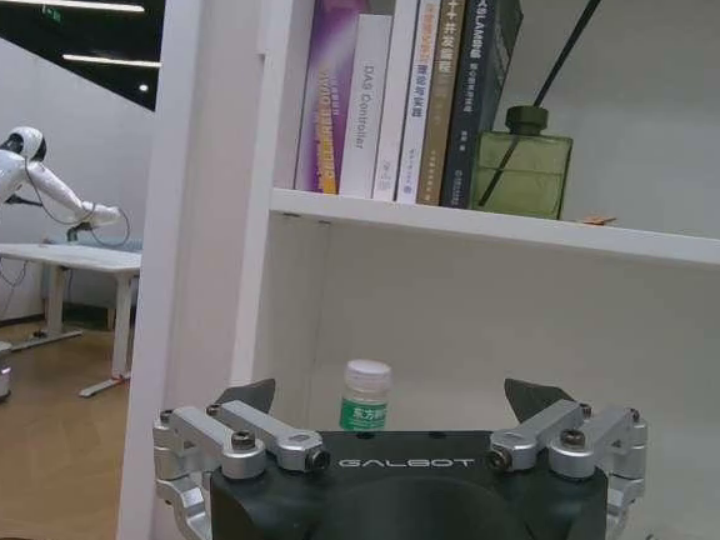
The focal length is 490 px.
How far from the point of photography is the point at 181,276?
689mm

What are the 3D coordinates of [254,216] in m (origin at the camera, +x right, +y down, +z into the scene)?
(-0.087, -0.044, 0.406)

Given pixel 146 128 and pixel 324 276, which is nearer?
pixel 324 276

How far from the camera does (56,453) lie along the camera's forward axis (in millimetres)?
2068

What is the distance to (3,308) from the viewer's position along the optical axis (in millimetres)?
3756

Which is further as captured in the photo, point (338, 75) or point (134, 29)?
point (134, 29)

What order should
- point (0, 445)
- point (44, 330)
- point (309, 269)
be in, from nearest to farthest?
point (309, 269)
point (0, 445)
point (44, 330)

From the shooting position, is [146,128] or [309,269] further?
[146,128]

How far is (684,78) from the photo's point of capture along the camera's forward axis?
570 mm

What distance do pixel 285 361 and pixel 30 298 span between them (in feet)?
14.350

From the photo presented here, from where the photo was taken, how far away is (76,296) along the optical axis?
3967 millimetres

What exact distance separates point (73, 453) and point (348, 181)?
2.212 metres

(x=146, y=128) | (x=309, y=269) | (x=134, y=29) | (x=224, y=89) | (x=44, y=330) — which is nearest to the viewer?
(x=309, y=269)

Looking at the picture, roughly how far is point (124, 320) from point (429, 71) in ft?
9.506

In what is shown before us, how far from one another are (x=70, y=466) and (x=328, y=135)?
6.970 ft

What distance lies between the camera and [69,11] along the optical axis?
630.9 centimetres

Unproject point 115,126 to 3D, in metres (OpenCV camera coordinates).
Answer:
(-2.360, -1.383, 4.737)

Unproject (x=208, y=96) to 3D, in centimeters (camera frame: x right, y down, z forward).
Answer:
(-20.8, -23.7, 67.1)

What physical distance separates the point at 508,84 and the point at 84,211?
2763 millimetres

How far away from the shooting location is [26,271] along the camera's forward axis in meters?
3.938

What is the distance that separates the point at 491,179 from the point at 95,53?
270.69 inches

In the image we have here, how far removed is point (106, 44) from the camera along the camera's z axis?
6.153m

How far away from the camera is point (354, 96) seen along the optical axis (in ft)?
1.474
